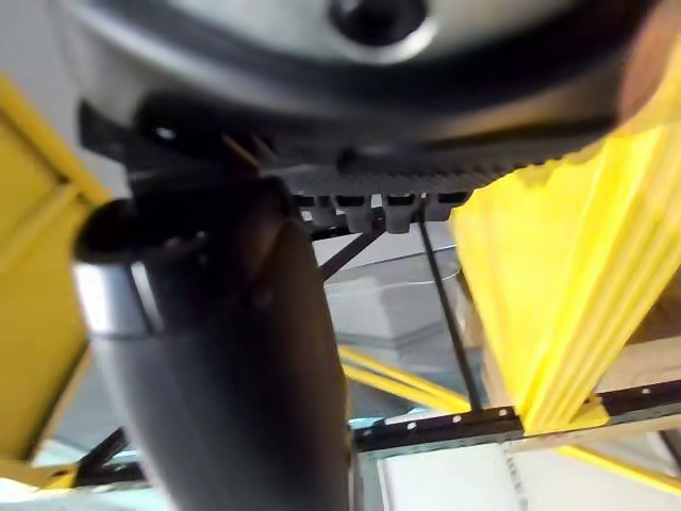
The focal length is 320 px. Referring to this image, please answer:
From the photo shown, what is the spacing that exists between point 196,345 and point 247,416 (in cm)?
1.5

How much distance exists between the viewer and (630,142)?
0.12m

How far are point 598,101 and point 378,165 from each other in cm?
4.3

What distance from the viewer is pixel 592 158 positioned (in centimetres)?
14.6

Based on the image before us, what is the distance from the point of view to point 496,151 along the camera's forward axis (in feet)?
0.21

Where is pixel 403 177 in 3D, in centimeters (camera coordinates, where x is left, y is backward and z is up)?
(-1.3, -7.3, 1.9)

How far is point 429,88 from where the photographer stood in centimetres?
5.2

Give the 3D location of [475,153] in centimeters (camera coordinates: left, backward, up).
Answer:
(-2.6, -6.4, 2.2)

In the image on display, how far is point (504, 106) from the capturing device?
5.6 centimetres

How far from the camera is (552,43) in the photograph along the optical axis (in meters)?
0.05

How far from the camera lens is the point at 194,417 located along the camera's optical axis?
1.87 inches

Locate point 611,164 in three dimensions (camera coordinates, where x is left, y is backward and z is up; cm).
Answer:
(-11.0, -13.4, 4.1)

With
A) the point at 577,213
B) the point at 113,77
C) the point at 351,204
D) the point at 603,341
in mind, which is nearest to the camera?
the point at 113,77

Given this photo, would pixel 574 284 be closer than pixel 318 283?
No

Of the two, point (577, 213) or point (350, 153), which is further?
point (577, 213)

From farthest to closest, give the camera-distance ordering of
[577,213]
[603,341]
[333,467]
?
[603,341] → [577,213] → [333,467]

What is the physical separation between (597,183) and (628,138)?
0.084ft

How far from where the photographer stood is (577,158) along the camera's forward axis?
15.7cm

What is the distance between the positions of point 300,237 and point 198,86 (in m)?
0.03

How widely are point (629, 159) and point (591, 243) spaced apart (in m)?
0.05

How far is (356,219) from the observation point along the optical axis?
12.3cm

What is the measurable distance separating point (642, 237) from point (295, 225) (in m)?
0.17

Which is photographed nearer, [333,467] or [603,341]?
[333,467]
